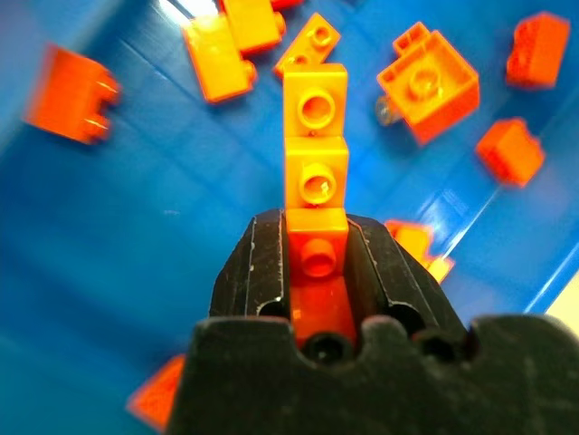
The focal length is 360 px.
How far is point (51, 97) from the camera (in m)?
0.132
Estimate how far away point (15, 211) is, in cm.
14.3
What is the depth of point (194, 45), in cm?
14.6
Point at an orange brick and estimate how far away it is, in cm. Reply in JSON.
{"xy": [226, 76], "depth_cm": 15.0}
